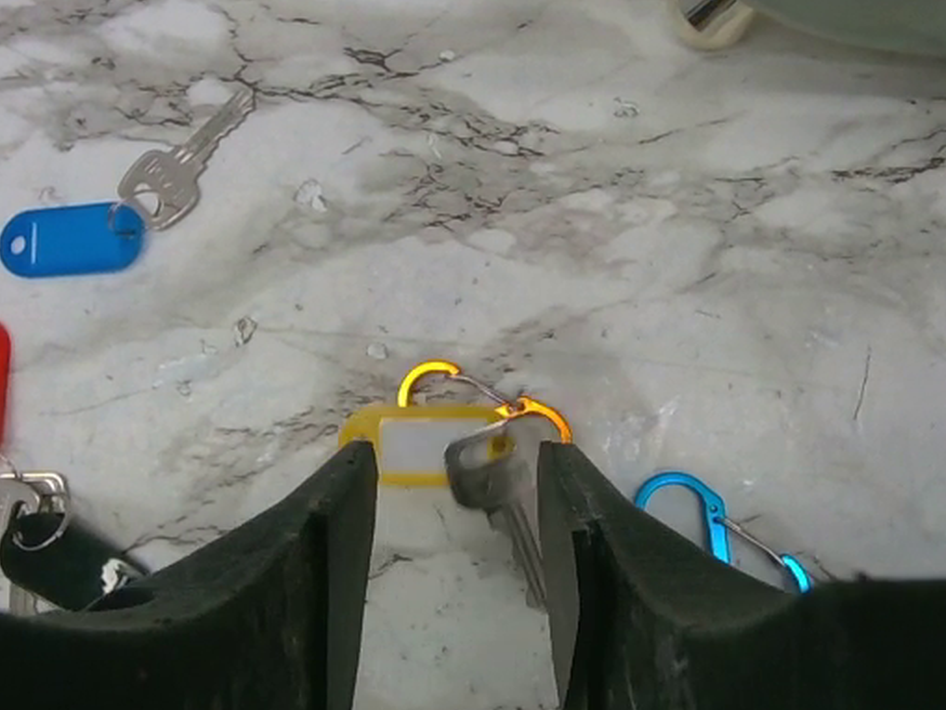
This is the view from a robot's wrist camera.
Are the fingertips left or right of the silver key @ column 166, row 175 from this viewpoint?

Right

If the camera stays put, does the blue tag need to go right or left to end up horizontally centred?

Right

